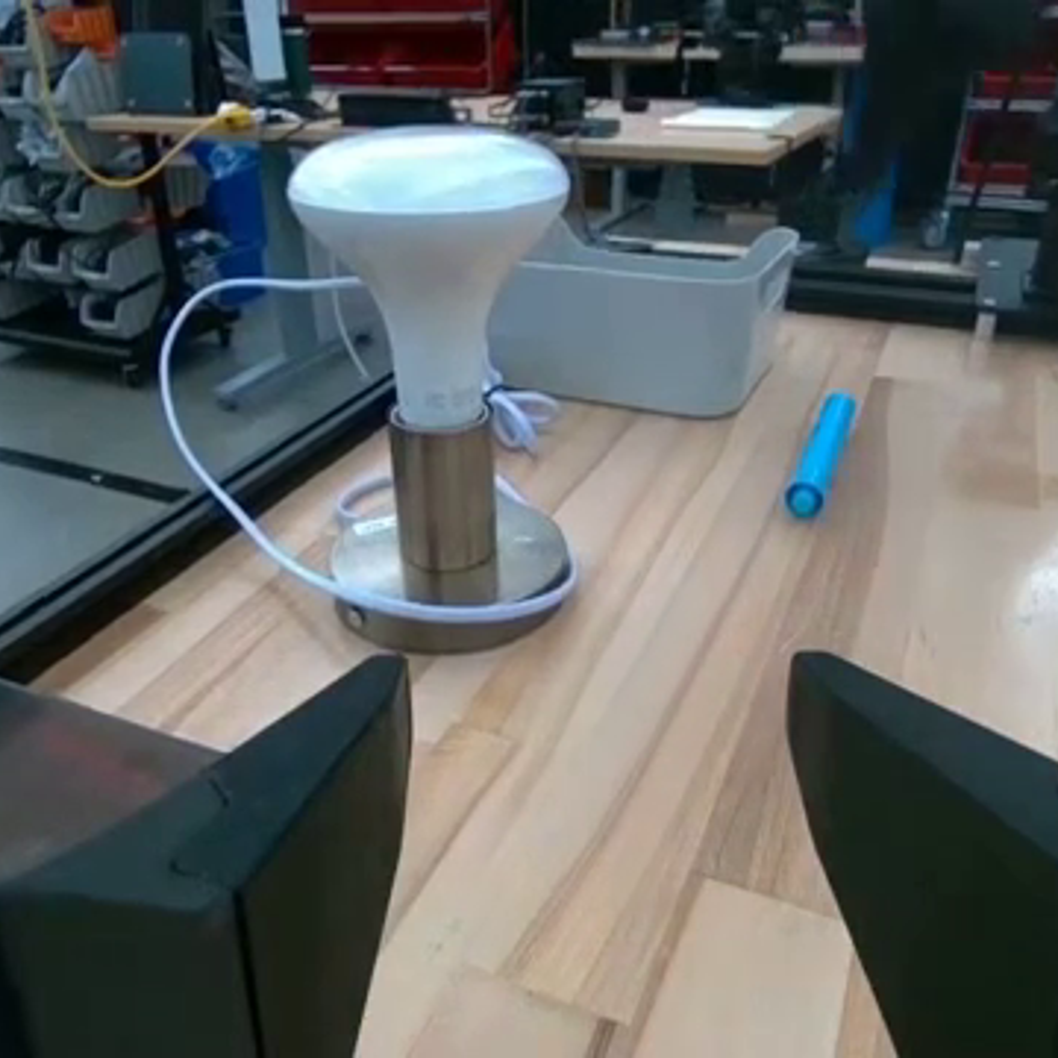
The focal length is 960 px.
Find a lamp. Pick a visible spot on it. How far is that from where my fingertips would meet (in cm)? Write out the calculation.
Where the fingertips would meet: pixel (610, 705), depth ≈ 11.0 cm
Lamp: pixel (427, 204), depth ≈ 29.2 cm
Ahead = object depth − fingertip depth = 29.2 − 11.0 = 18.2 cm
Right of the fingertips ≈ -3.9 cm
Down from the fingertips ≈ -12.2 cm
Distance = √(ahead² + right² + down²) = √(18.2² + (-3.9)² + (-12.2)²) = 22.3 cm
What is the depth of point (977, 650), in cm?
35.8
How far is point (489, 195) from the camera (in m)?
0.297
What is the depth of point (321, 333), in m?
3.271
